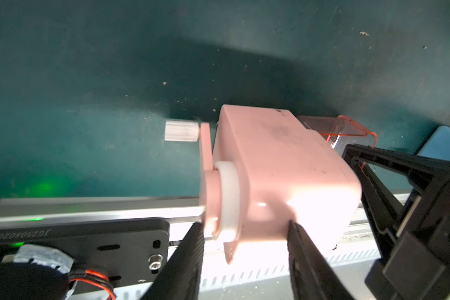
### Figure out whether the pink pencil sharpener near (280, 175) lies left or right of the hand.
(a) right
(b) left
a

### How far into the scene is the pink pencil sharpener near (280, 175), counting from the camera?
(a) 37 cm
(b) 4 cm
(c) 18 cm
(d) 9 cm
d

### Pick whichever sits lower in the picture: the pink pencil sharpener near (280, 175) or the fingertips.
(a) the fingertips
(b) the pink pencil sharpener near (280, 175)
a

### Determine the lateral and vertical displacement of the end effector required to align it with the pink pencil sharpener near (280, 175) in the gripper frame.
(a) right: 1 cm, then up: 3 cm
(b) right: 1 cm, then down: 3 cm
a

